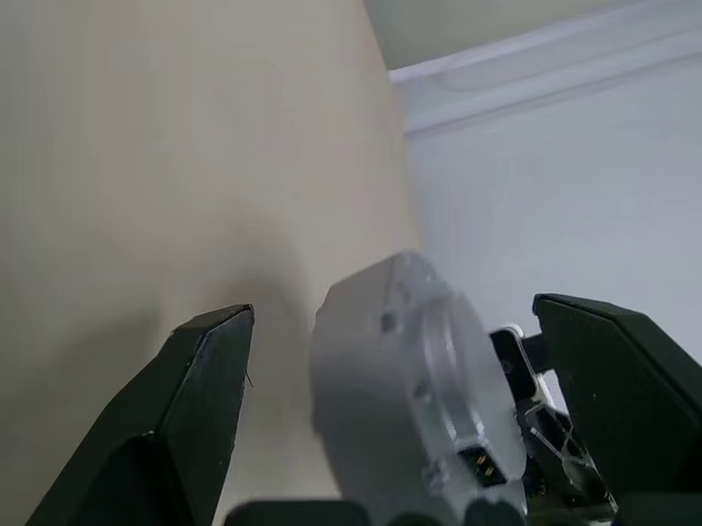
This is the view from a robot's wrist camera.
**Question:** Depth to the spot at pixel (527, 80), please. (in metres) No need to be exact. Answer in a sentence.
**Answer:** The z-distance from the camera to the spot at pixel (527, 80) is 0.95m.

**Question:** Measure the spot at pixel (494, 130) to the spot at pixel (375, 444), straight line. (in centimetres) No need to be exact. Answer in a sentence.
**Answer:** The real-world distance between the spot at pixel (494, 130) and the spot at pixel (375, 444) is approximately 98cm.

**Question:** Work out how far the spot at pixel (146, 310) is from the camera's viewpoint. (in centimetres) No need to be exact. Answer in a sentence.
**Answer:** In camera coordinates, the spot at pixel (146, 310) has a depth of 12cm.

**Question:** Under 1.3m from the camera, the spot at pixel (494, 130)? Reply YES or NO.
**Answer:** YES.

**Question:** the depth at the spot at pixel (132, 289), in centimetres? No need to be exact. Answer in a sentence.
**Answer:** The range from the camera to the spot at pixel (132, 289) is 11cm.

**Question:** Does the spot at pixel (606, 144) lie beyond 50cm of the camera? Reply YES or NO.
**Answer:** YES.

